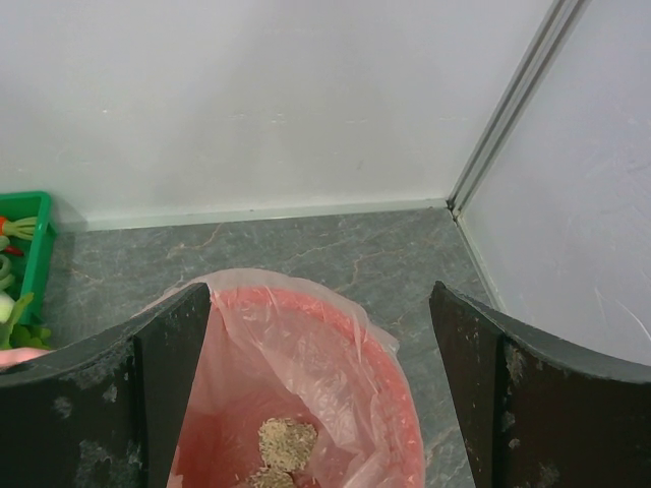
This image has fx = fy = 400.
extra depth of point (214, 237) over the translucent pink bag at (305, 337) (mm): 286
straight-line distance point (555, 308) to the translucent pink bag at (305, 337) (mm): 409
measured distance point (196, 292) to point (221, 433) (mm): 391
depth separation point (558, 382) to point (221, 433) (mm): 392
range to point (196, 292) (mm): 138
